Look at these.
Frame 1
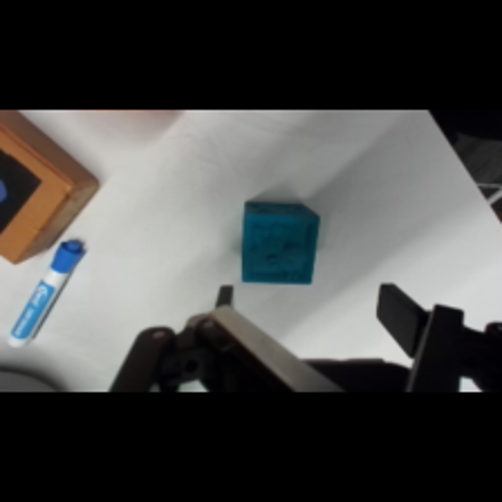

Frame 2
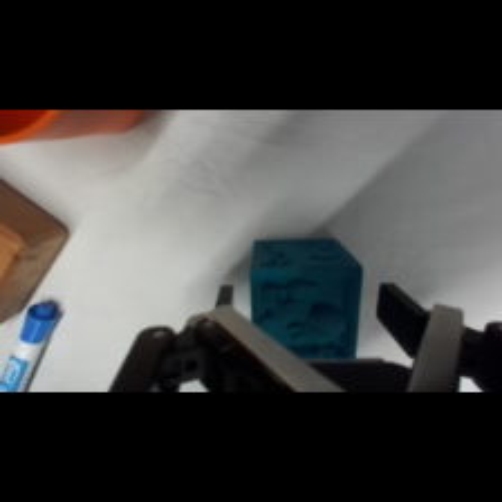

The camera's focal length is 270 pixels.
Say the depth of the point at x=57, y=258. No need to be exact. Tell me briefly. 19cm from the camera.
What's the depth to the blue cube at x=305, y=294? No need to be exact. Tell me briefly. Close to 14cm.
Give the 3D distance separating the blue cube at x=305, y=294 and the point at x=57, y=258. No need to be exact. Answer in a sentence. It's about 17cm.
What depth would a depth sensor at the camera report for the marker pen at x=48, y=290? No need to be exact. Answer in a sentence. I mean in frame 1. It's roughly 24cm from the lens.
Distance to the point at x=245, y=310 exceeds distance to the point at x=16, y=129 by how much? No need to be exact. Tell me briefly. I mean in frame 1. Around 8cm deeper.
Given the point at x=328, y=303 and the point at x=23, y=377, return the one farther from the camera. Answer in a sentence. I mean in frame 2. It would be the point at x=23, y=377.
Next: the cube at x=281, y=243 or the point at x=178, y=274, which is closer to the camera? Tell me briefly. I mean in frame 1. Going with the cube at x=281, y=243.
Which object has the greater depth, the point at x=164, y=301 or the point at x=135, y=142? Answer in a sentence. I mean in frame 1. The point at x=164, y=301 is farther.
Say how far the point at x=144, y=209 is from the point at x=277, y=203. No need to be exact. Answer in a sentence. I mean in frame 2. They're about 9cm apart.
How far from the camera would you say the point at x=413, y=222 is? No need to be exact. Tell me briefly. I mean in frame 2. 17cm.
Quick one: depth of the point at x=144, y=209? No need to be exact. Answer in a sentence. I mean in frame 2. It's roughly 18cm from the lens.
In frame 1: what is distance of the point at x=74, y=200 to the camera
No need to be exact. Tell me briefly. 21cm from the camera.
